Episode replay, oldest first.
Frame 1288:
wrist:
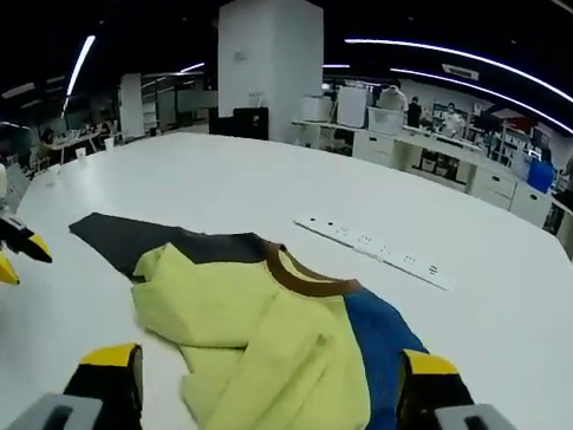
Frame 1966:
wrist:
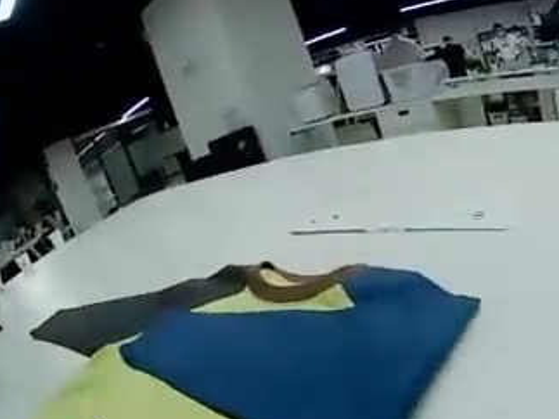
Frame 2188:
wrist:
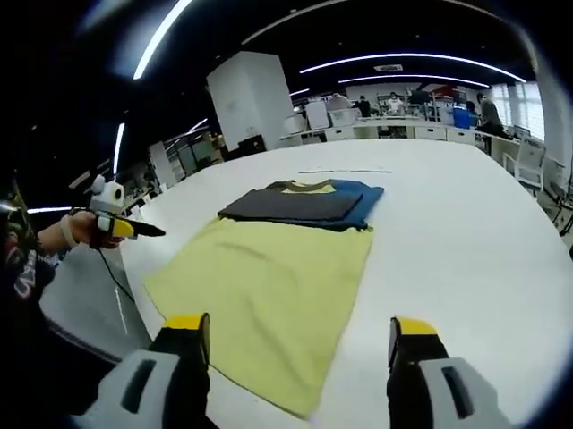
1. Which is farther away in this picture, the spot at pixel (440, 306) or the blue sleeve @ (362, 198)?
The blue sleeve @ (362, 198).
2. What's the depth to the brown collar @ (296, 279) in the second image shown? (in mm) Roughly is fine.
356 millimetres.
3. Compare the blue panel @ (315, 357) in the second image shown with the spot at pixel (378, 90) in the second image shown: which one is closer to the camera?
The blue panel @ (315, 357) in the second image shown.
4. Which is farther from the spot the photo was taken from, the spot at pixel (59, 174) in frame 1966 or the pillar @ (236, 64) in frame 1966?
The spot at pixel (59, 174) in frame 1966.
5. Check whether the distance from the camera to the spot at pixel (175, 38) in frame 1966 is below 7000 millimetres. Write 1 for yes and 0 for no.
1
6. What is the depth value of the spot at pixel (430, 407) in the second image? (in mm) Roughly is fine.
164 millimetres.
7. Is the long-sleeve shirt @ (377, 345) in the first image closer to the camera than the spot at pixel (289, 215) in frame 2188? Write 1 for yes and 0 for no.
1
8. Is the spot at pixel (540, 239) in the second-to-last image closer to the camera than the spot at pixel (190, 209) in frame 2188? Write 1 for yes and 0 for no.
1
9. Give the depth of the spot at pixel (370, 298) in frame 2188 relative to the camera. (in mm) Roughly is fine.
163 millimetres.
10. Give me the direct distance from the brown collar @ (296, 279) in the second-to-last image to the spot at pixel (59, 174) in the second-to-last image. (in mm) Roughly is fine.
6268 millimetres.
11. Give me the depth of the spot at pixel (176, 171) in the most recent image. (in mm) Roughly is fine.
5104 millimetres.
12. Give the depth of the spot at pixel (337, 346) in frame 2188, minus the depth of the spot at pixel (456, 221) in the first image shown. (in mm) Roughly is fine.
-372 millimetres.
